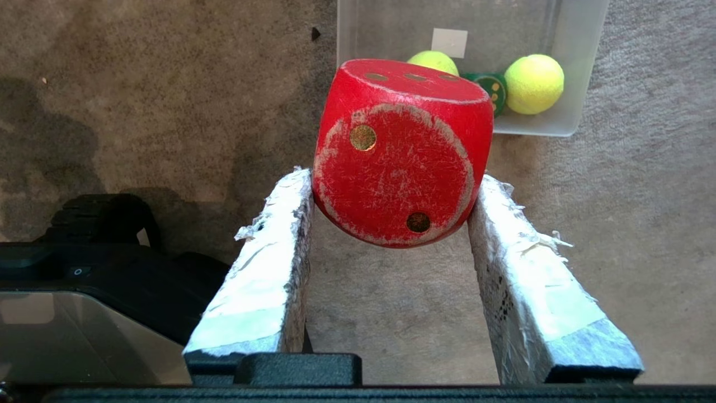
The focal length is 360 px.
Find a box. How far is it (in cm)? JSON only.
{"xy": [516, 28], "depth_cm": 41.9}
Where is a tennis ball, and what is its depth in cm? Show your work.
Pixel: (533, 74)
Endpoints: (532, 55), (537, 113)
Apparent span = sqrt((537 - 532)**2 + (113 - 55)**2) = 58 px
Actual span ~ 6.3 cm
Depth = focal length * actual span / apparent span = 360 * 6.3 / 58 = 39.1 cm
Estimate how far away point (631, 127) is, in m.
0.465
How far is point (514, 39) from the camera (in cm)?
42.3
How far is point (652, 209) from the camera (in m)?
0.507
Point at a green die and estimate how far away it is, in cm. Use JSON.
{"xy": [490, 80], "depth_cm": 39.3}
